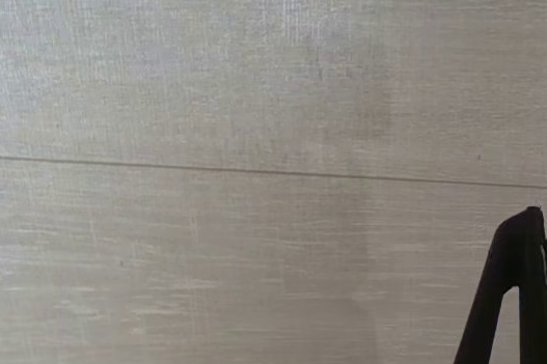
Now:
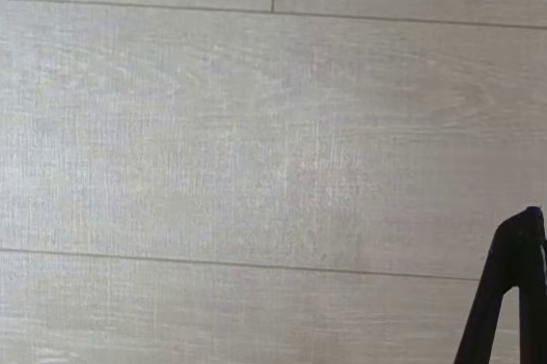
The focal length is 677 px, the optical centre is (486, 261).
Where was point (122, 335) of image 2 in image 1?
[58, 250]
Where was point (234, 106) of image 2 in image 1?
out of view
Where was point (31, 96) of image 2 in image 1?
out of view
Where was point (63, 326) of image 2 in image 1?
out of view
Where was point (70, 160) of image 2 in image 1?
out of view
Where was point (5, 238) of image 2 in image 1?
out of view
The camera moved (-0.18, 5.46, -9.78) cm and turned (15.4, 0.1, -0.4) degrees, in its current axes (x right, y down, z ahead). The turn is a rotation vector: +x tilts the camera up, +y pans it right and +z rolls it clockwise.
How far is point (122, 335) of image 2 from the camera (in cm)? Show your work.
In image 1: (58, 250)
Lens distortion: small
With the camera's turn undone = (58, 250) rotated by (-15.4, -0.1, 0.4) degrees = (42, 433)
Parallax in y = 433 − 335 = 98 px
Pixels from centre = 433 − 261 = 172 px
Depth = (focal length × move down − pixels from centre × move ahead) ÷ parallax = (677 × 5.46 − 172 × (-9.78)) ÷ 98 = (3696.42 − (-1682.16)) ÷ 98 = 5378.58 ÷ 98 = 54.9 cm
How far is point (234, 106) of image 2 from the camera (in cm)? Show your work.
In image 1: out of view, so can't triangulate
Estimated depth ≈ 52.7 cm
